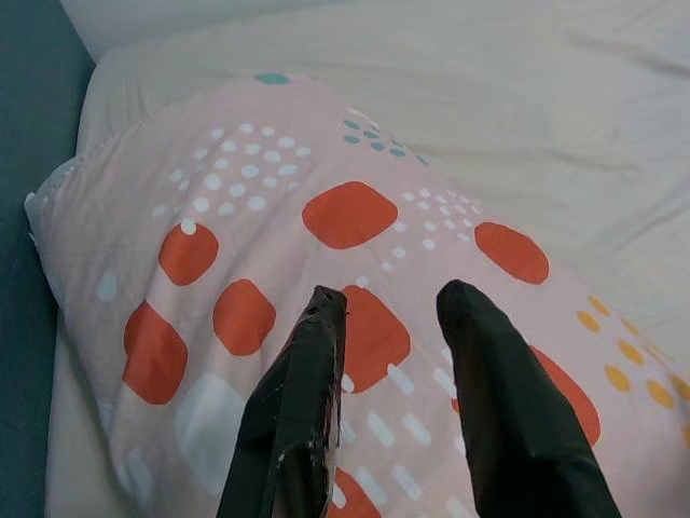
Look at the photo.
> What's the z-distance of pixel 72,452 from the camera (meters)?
0.405 meters.
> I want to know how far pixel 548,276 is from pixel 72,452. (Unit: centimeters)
43.9 centimeters.
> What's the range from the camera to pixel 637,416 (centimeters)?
23.6 centimeters.
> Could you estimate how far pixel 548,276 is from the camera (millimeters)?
290 millimeters.
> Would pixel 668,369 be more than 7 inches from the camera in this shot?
Yes.
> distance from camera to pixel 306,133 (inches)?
15.1 inches.
